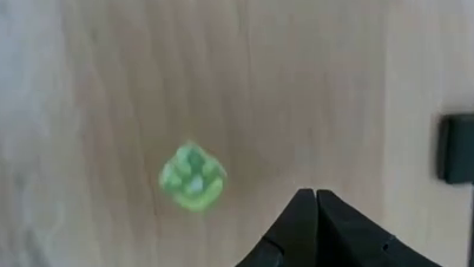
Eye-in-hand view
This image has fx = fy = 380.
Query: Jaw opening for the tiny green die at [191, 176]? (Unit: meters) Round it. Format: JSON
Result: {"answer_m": 0.02}
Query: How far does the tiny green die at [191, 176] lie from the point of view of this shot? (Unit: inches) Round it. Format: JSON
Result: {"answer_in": 4}
